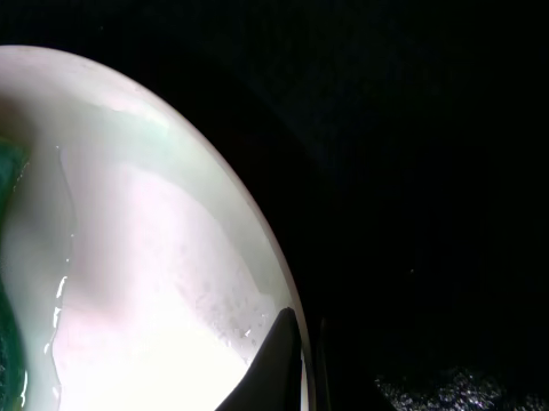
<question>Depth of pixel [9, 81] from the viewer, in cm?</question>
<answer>11.6 cm</answer>
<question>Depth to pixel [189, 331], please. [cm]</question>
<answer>10.9 cm</answer>
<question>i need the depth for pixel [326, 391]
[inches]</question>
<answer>2.5 in</answer>
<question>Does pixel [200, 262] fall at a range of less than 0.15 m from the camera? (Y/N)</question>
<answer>Y</answer>
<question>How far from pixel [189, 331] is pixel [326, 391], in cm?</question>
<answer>5.7 cm</answer>
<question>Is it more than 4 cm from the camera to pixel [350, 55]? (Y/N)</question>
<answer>Y</answer>
